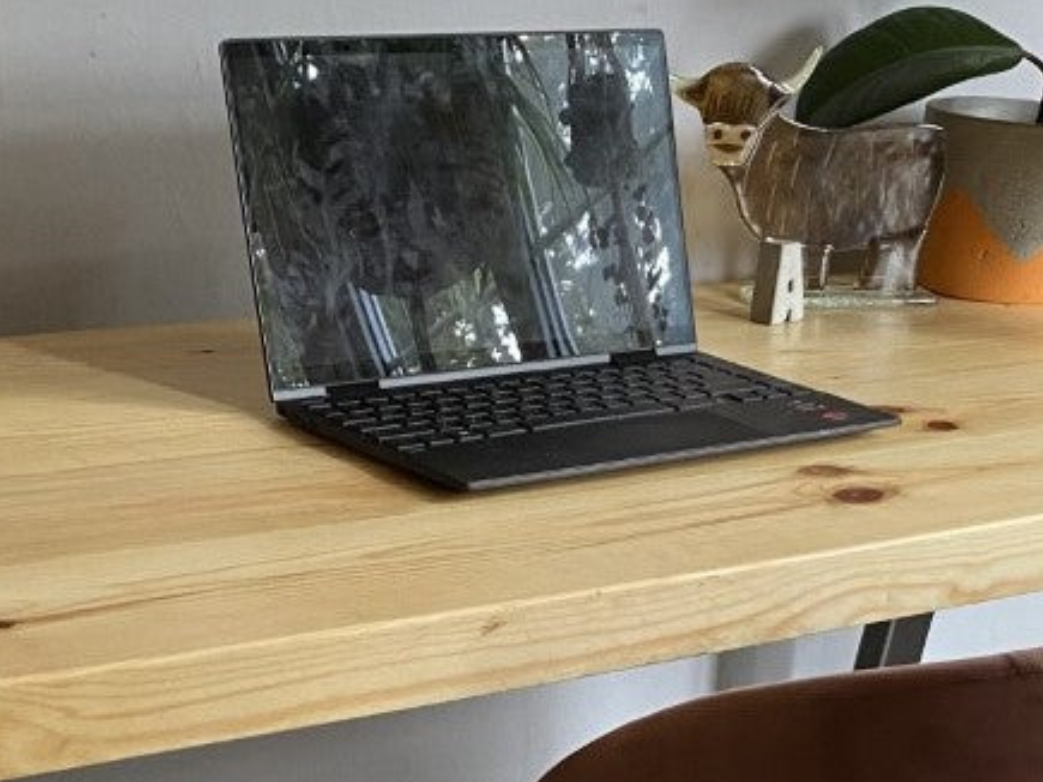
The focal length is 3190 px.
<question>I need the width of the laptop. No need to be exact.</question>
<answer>About 1 ft.</answer>
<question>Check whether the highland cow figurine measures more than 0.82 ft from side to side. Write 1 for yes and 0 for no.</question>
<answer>0</answer>
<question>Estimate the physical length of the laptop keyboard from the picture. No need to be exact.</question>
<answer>About 1 ft.</answer>
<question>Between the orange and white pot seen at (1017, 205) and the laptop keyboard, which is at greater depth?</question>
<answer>The orange and white pot.</answer>
